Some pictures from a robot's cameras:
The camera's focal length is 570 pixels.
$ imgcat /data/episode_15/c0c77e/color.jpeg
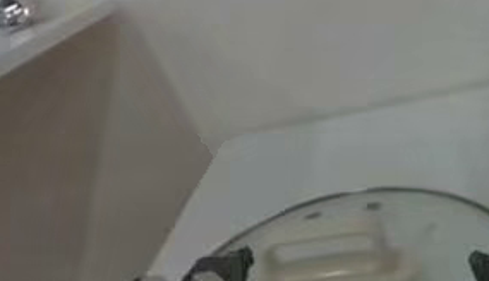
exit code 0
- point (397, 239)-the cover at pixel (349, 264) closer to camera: The cover at pixel (349, 264)
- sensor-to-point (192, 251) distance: 514 millimetres
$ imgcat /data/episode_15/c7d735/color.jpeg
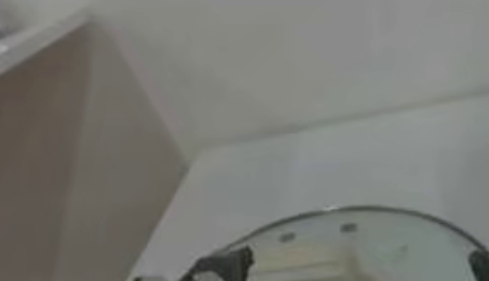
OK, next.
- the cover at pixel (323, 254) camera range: 392 millimetres
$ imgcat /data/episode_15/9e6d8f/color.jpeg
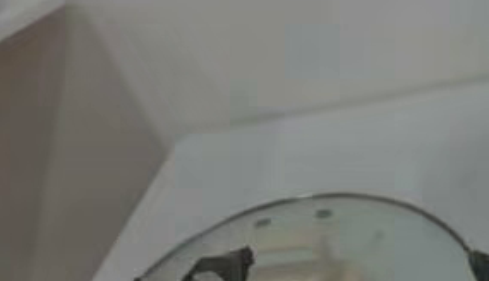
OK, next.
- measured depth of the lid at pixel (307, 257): 381 millimetres
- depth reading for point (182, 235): 523 millimetres
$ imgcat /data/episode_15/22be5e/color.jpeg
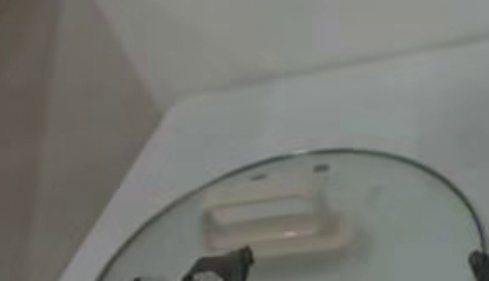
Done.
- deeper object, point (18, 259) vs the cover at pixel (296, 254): Point (18, 259)
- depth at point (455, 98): 520 millimetres
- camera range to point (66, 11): 700 millimetres
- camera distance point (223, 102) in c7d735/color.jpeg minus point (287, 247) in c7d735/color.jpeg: 271 millimetres
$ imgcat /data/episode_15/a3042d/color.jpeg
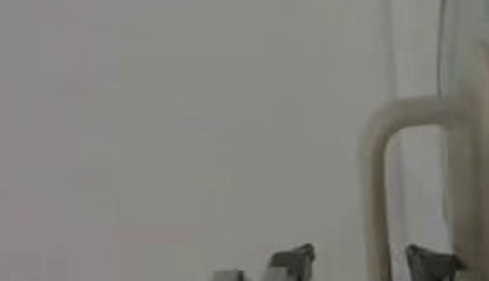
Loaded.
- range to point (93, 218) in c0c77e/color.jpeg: 857 millimetres
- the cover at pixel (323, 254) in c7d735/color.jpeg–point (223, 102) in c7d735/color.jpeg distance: 346 millimetres
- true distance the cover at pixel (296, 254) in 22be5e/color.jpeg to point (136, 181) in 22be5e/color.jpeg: 218 millimetres
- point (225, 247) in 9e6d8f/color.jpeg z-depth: 472 millimetres
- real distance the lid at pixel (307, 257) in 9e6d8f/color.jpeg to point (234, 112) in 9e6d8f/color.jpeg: 358 millimetres
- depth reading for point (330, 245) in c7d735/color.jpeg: 404 millimetres
